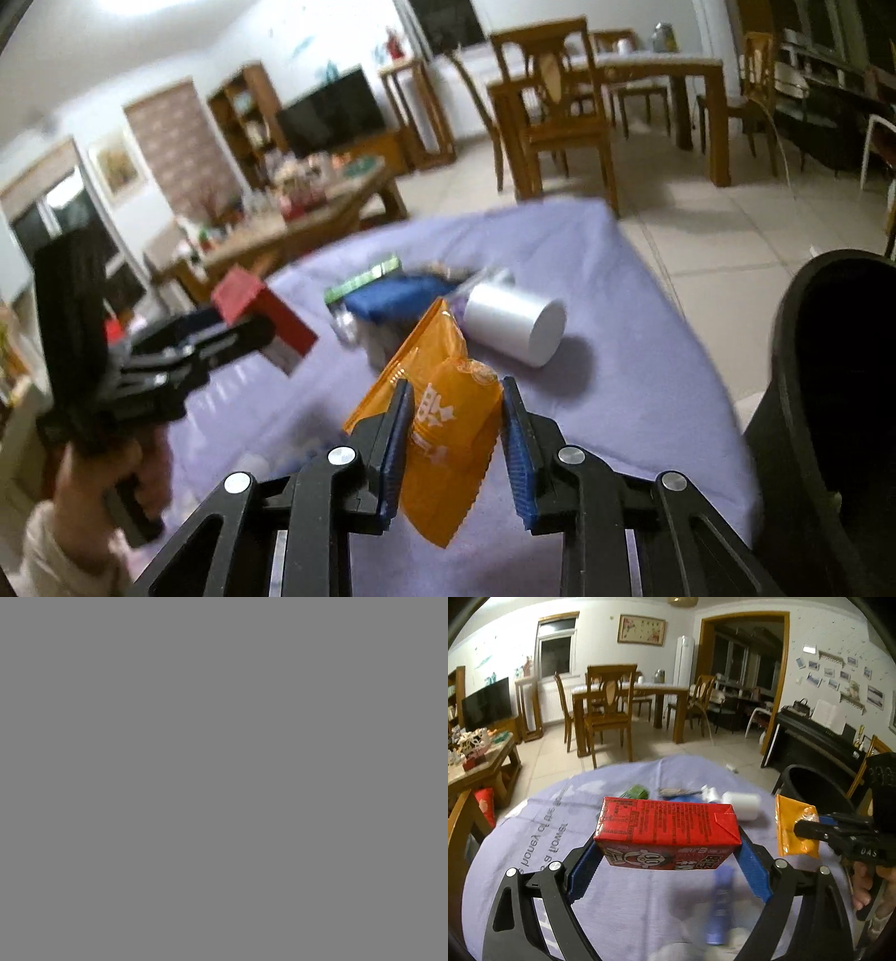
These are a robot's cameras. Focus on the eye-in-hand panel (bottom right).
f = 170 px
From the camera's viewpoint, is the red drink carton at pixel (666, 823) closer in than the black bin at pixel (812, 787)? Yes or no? yes
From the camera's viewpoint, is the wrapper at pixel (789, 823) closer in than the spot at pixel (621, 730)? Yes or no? yes
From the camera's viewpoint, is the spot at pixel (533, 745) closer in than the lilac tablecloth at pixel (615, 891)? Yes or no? no
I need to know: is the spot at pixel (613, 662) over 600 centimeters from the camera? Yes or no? no
